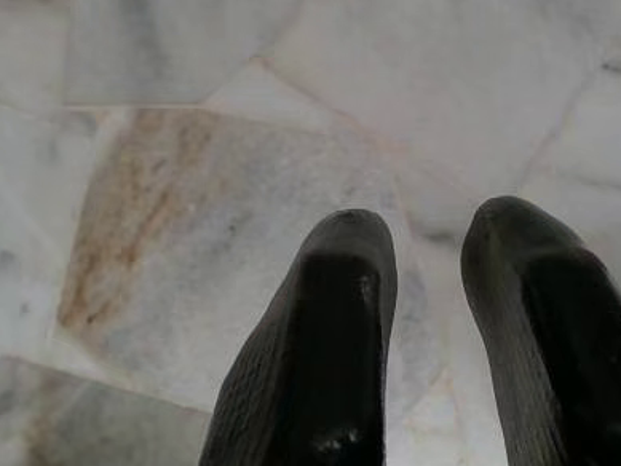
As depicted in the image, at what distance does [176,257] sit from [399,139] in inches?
10.84

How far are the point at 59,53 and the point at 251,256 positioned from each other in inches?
13.78

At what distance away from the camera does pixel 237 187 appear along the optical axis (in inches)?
28.15

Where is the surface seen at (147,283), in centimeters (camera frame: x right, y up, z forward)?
(-17.5, -5.4, 73.6)

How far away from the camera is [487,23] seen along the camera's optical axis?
0.657 m

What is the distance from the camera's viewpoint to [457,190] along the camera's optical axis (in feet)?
2.146

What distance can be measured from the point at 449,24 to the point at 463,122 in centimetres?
10.9

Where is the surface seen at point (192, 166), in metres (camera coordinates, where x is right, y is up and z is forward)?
(-0.129, 0.074, 0.731)

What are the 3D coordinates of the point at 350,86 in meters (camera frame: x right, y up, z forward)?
(0.044, 0.157, 0.688)

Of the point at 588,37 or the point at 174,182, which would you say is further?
the point at 174,182

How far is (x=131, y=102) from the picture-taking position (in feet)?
2.484

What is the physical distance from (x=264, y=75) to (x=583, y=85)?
0.342 m

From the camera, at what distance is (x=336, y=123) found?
27.15 inches

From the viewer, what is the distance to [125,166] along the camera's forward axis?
75.3 cm

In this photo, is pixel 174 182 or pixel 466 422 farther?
pixel 174 182

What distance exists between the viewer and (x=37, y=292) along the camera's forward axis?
77.0 cm

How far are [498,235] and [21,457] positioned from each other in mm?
789

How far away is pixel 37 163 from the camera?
2.582ft

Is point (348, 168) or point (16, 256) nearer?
point (348, 168)

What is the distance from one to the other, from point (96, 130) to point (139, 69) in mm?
86

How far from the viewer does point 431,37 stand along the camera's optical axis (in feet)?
2.200
